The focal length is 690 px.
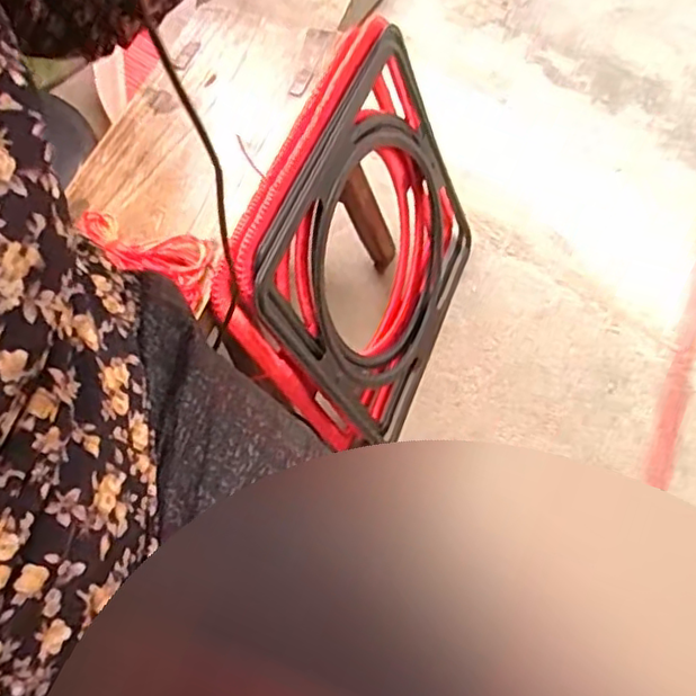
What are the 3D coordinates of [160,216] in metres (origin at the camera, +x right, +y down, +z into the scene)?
(-0.163, -0.114, 0.597)

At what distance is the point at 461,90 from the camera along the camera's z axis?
3.777 ft

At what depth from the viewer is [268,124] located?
63.5 centimetres

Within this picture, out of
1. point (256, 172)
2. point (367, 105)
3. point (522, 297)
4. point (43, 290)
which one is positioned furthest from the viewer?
point (522, 297)

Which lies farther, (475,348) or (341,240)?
(341,240)

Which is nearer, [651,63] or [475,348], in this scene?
[475,348]

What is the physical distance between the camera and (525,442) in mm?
818

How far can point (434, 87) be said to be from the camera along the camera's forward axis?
1.14m

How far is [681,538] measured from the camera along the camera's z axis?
2.509ft

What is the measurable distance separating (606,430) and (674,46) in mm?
756

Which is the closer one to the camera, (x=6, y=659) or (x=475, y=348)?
(x=6, y=659)

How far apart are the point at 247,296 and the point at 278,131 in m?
0.16

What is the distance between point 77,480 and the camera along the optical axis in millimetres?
238

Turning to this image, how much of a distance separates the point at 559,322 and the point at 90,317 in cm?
71.2

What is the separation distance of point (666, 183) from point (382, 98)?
0.54 metres

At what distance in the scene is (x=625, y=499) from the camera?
2.583ft

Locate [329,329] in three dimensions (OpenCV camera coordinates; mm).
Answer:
(-18, -18, 673)

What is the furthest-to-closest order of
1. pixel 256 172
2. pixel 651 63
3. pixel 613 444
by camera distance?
1. pixel 651 63
2. pixel 613 444
3. pixel 256 172

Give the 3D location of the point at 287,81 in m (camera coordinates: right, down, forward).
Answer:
(-0.059, -0.260, 0.669)

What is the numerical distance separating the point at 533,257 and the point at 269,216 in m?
0.47

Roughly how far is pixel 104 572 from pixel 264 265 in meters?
0.36

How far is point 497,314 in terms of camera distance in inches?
35.00

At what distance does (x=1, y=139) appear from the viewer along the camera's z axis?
0.641 feet
